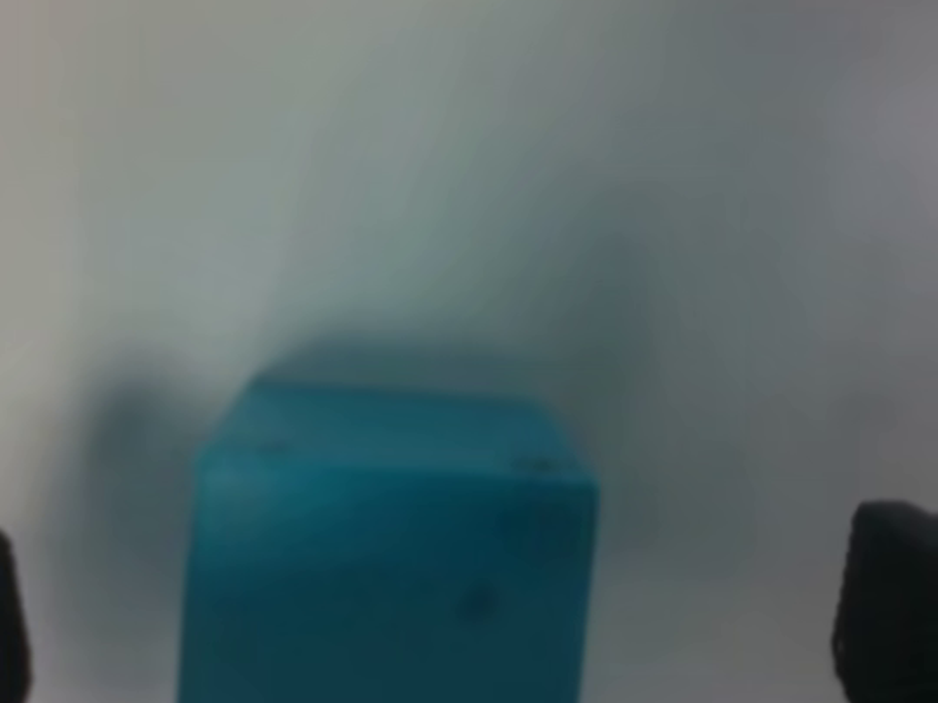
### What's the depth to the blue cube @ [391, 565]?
Roughly 108mm

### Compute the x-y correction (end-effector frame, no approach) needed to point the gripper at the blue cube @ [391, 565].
Left 3mm / up 8mm

